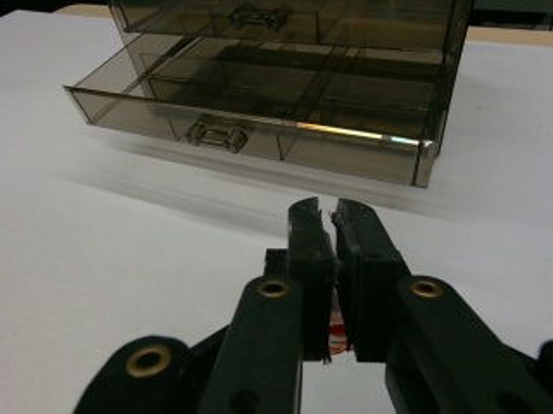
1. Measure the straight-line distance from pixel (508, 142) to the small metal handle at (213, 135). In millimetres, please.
approximately 199 mm
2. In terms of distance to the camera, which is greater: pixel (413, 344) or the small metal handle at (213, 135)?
the small metal handle at (213, 135)
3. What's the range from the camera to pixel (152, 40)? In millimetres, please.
approximately 273 mm
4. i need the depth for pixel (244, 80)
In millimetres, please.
approximately 263 mm
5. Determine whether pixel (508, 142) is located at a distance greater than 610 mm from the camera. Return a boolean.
false
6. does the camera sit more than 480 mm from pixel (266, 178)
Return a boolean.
false
